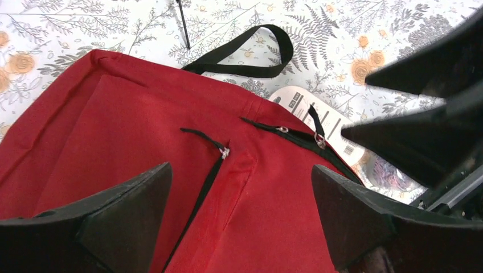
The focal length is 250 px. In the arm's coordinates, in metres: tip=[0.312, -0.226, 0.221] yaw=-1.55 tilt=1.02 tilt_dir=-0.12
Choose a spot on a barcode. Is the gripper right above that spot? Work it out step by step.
Barcode: at (347, 150)
Spot straight below the gripper: (219, 170)
Gap right in the picture ≈ 0.207 m
Gap up in the picture ≈ 0.030 m
Picture right, in the arm's axes = (cos(yaw), sin(yaw)) = (cos(-1.55), sin(-1.55)) = (0.021, -1.000)
Picture up, in the arm's axes = (-sin(yaw), cos(yaw)) = (1.000, 0.021)
Move = gap right × picture right + gap up × picture up = 0.207 × (0.021, -1.000) + 0.030 × (1.000, 0.021) = (0.034, -0.206) m
Target = tip + move = (0.312, -0.226) + (0.034, -0.206) = (0.346, -0.432) m
Distance to move = √(0.034² + (-0.206)²) = 0.209 m
Lined up (within 0.02 m)? 0.209 ≥ 0.02, so no
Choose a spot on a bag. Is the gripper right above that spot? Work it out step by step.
Bag: at (130, 114)
Spot straight below the gripper: (219, 170)
Gap right in the picture ≈ -0.090 m
Gap up in the picture ≈ 0.056 m
Picture right, in the arm's axes = (cos(yaw), sin(yaw)) = (cos(-1.55), sin(-1.55)) = (0.021, -1.000)
Picture up, in the arm's axes = (-sin(yaw), cos(yaw)) = (1.000, 0.021)
Move = gap right × picture right + gap up × picture up = -0.090 × (0.021, -1.000) + 0.056 × (1.000, 0.021) = (0.054, 0.091) m
Target = tip + move = (0.312, -0.226) + (0.054, 0.091) = (0.366, -0.135) m
Distance to move = √(0.054² + 0.091²) = 0.106 m
Lined up (within 0.02 m)? 0.106 ≥ 0.02, so no
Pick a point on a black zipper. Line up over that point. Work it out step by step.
Black zipper: at (299, 137)
Spot straight below the gripper: (219, 170)
Gap right in the picture ≈ 0.091 m
Gap up in the picture ≈ 0.036 m
Picture right, in the arm's axes = (cos(yaw), sin(yaw)) = (cos(-1.55), sin(-1.55)) = (0.021, -1.000)
Picture up, in the arm's axes = (-sin(yaw), cos(yaw)) = (1.000, 0.021)
Move = gap right × picture right + gap up × picture up = 0.091 × (0.021, -1.000) + 0.036 × (1.000, 0.021) = (0.038, -0.090) m
Target = tip + move = (0.312, -0.226) + (0.038, -0.090) = (0.350, -0.316) m
Distance to move = √(0.038² + (-0.090)²) = 0.098 m
Lined up before the move (within 0.02 m)? 0.098 ≥ 0.02, so no
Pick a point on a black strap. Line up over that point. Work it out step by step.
Black strap: at (205, 65)
Spot straight below the gripper: (219, 170)
Gap right in the picture ≈ -0.011 m
Gap up in the picture ≈ 0.151 m
Picture right, in the arm's axes = (cos(yaw), sin(yaw)) = (cos(-1.55), sin(-1.55)) = (0.021, -1.000)
Picture up, in the arm's axes = (-sin(yaw), cos(yaw)) = (1.000, 0.021)
Move = gap right × picture right + gap up × picture up = -0.011 × (0.021, -1.000) + 0.151 × (1.000, 0.021) = (0.151, 0.014) m
Target = tip + move = (0.312, -0.226) + (0.151, 0.014) = (0.463, -0.212) m
Distance to move = √(0.151² + 0.014²) = 0.152 m
Lined up before the move (within 0.02 m)? 0.152 ≥ 0.02, so no
